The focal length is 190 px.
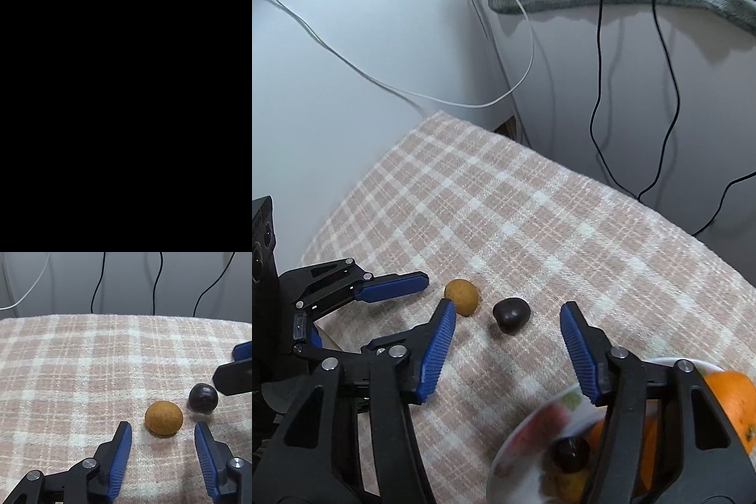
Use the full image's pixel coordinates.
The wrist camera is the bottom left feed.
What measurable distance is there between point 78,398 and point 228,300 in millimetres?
436

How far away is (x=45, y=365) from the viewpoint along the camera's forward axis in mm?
176

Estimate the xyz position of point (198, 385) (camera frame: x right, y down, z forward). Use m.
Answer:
(0.059, 0.007, 0.149)

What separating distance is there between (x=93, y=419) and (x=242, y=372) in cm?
11.0

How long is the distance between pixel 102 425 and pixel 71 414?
27mm

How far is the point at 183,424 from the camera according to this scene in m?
0.145

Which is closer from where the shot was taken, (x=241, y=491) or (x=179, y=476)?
(x=241, y=491)

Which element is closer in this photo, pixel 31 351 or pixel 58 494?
pixel 58 494

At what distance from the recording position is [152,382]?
0.171 m

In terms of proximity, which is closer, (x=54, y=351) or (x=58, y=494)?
(x=58, y=494)

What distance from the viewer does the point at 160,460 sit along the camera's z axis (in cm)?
12.7

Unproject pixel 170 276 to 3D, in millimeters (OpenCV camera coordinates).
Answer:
(86, -217, 363)

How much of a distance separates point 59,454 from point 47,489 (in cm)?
5.9

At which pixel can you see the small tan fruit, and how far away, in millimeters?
(164, 417), 127 millimeters

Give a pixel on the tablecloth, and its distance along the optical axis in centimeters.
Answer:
(41,388), 16.0 centimeters

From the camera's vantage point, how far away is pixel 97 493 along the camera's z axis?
0.224 feet

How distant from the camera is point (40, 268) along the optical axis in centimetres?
32.6

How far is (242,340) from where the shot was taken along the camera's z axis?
0.729ft

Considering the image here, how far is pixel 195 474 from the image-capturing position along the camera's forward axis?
12.0 centimetres
